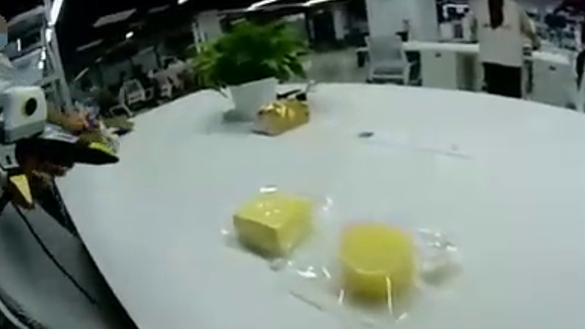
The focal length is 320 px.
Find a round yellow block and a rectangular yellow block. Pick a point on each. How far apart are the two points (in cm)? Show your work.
Round yellow block: at (376, 253), depth ≈ 31.4 cm
Rectangular yellow block: at (272, 223), depth ≈ 38.3 cm
Difference across the image ≈ 11.6 cm
Depth difference = 38.3 − 31.4 = 6.9 cm
Total distance = √(difference across the image² + depth difference²) = √(11.6² + 6.9²) = 13.5 cm
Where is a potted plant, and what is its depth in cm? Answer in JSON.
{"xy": [255, 56], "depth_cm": 85.6}
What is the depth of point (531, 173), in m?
0.46
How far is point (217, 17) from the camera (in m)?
4.93
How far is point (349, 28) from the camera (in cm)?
507.8
